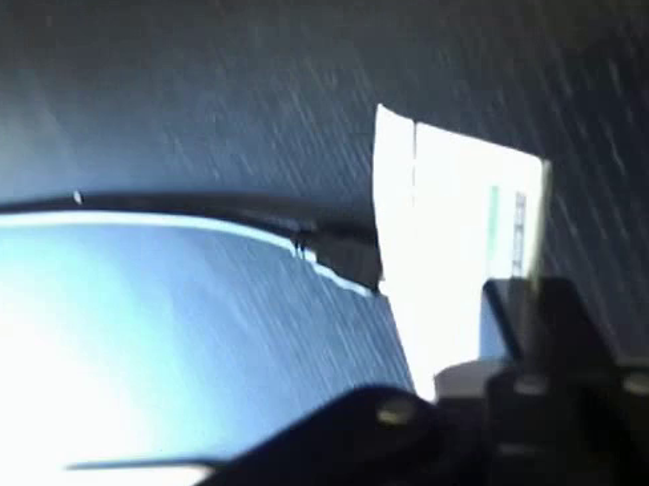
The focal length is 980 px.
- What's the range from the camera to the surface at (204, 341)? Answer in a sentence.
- Seen from the camera, the surface at (204, 341) lies at a depth of 0.468 m.
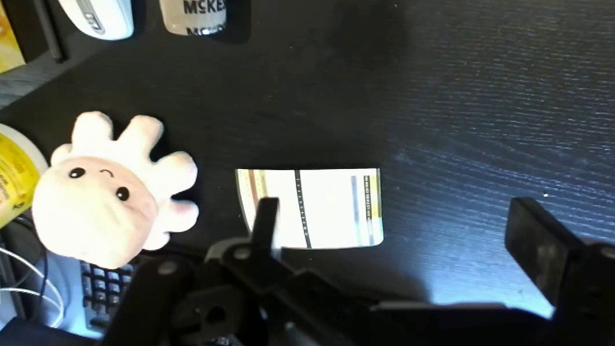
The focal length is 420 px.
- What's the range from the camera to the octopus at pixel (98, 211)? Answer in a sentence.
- Seen from the camera, the octopus at pixel (98, 211) lies at a depth of 0.390 m.
